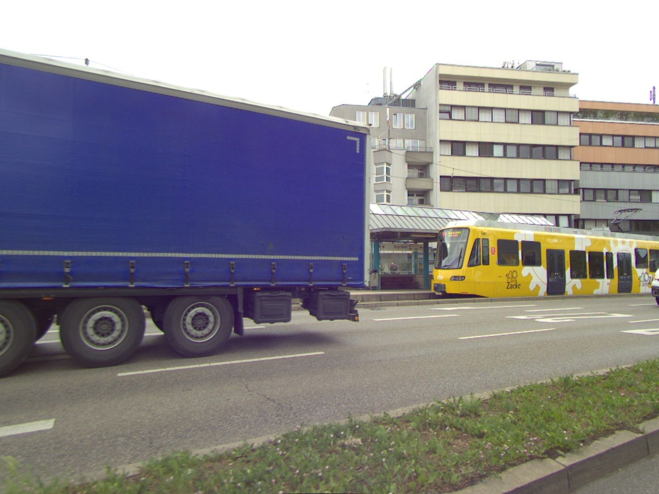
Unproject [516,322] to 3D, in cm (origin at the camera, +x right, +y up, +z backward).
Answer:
(459, -179, -1002)

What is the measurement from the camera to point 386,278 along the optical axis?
7.83 m

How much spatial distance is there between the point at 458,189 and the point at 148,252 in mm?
43126

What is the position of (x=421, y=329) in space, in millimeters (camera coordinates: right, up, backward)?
(1999, -1723, -8776)

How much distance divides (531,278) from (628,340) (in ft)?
43.6

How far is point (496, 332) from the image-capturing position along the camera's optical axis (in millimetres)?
8412

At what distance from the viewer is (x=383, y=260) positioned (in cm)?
781

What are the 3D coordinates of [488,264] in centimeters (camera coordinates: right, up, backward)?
(725, -76, -1859)

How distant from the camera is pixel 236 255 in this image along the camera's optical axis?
6.41 meters

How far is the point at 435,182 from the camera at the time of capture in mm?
44468

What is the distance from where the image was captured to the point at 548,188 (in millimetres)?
47439

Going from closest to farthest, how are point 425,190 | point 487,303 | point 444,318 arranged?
point 444,318, point 487,303, point 425,190

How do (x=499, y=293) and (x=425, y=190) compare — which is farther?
(x=425, y=190)

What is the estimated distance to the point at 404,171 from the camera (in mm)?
45061

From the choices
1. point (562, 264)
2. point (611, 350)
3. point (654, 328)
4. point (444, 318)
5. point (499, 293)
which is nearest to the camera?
point (611, 350)

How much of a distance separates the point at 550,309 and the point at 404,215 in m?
12.4

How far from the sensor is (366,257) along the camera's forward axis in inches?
301

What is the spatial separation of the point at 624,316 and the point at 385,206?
825 cm

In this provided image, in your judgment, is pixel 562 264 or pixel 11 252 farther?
pixel 562 264

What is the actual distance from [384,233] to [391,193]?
0.79 metres

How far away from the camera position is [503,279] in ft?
62.3

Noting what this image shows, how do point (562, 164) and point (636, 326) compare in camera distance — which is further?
point (562, 164)

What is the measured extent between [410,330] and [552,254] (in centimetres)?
1564
